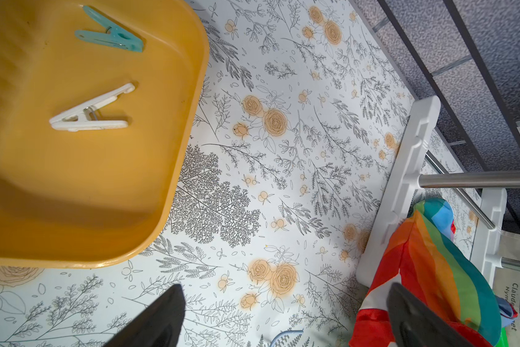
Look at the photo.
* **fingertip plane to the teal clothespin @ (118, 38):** 8 inches.
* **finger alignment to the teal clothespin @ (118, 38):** 7 inches left, then 4 inches up.
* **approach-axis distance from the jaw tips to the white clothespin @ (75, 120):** 6 inches.
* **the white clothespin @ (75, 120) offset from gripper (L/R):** 8 inches left.
